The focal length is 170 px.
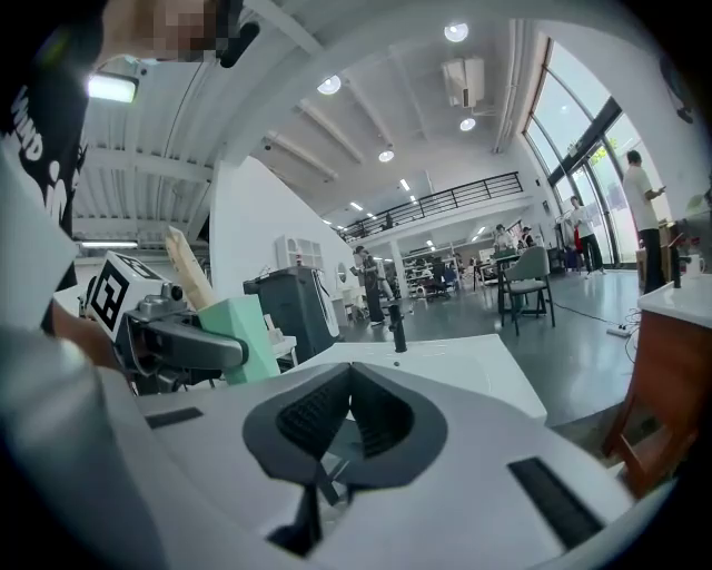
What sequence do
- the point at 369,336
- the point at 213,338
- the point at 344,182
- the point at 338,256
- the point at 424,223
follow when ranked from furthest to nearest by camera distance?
the point at 344,182
the point at 424,223
the point at 338,256
the point at 369,336
the point at 213,338

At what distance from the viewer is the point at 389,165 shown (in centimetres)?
531.9

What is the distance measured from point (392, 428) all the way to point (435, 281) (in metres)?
4.865

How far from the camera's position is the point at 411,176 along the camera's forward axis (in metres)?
5.263

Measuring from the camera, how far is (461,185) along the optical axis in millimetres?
4749

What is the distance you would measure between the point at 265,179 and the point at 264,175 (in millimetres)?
121

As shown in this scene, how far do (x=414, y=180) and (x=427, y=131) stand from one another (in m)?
1.772

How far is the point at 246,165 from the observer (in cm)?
234.4

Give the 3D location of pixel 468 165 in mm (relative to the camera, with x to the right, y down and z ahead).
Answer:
(3853, -3892, 4335)

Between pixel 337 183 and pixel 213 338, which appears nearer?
pixel 213 338

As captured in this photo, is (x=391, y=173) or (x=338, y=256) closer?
(x=338, y=256)

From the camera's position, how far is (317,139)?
4424 mm

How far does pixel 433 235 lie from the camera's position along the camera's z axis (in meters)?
5.523

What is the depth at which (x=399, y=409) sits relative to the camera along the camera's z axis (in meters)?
0.062

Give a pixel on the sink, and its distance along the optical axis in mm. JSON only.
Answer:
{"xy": [445, 361], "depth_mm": 420}

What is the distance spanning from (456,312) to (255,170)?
4497 mm

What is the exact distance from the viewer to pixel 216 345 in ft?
0.352

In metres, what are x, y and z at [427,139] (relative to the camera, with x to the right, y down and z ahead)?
(2.505, -4.821, 4.457)
